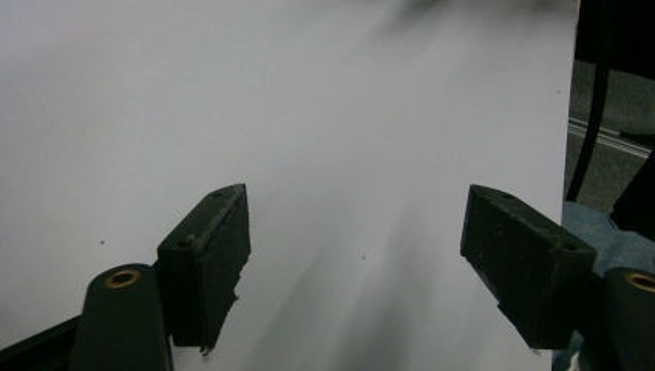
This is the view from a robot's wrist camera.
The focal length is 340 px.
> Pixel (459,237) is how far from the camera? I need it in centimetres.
14.5
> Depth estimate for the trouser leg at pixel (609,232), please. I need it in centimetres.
27.4
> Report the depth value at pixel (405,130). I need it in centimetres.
18.5
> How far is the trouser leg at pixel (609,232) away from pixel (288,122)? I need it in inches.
11.0
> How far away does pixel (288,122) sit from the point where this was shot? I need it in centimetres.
18.5
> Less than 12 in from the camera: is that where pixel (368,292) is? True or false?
True
